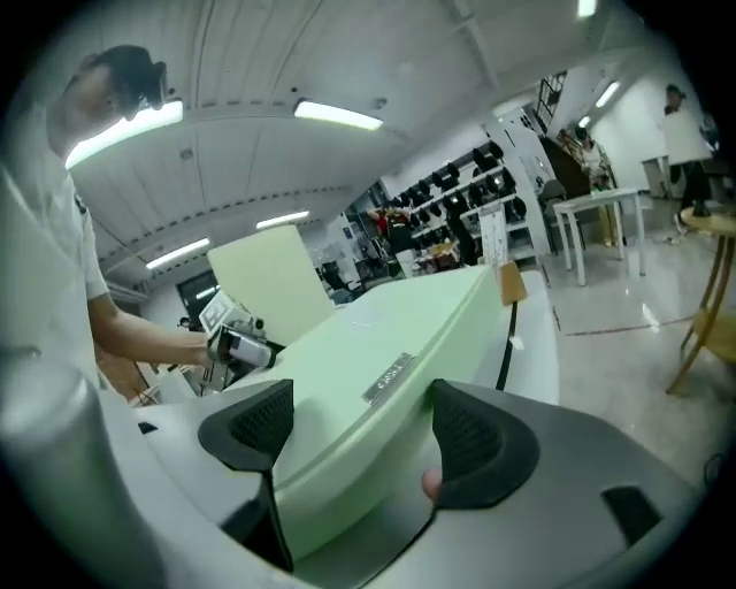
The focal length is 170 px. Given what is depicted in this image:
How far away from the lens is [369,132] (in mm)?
2100

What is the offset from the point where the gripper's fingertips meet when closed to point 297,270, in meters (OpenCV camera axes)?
(-0.177, -0.121, 0.352)

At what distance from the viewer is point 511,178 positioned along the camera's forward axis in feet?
5.287

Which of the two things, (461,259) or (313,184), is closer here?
(461,259)

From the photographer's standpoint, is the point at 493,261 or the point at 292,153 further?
the point at 292,153

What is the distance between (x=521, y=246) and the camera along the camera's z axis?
2.200m

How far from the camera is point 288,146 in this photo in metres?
1.879

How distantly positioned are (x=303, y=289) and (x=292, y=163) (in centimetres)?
295.7

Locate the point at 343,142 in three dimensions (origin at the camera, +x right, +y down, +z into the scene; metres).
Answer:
(-0.343, -2.475, 2.268)

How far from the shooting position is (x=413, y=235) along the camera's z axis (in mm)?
3007

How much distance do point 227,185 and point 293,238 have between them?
2.796 metres

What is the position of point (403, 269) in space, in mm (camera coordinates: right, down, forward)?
(607, -408, 2700)

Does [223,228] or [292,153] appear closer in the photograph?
[292,153]

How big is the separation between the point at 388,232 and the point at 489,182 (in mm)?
1651

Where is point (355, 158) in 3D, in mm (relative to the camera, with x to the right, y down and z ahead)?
(-167, -2661, 2866)

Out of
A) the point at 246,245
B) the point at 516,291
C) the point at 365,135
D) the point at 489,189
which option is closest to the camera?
the point at 516,291

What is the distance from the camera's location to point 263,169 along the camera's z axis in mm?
2092

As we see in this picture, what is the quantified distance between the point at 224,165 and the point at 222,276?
251.0 cm

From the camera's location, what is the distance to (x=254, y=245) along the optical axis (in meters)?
0.398

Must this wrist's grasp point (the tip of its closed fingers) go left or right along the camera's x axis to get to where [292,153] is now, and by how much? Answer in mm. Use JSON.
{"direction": "left", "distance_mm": 1060}

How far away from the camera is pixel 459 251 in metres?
2.214

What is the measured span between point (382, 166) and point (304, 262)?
4187mm

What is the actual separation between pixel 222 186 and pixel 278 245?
280.2cm

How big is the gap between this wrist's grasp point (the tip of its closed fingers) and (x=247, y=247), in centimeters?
44.0

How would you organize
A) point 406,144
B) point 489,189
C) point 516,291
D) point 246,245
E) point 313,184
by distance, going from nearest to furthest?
point 516,291 → point 246,245 → point 489,189 → point 406,144 → point 313,184

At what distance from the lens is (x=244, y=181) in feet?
6.840
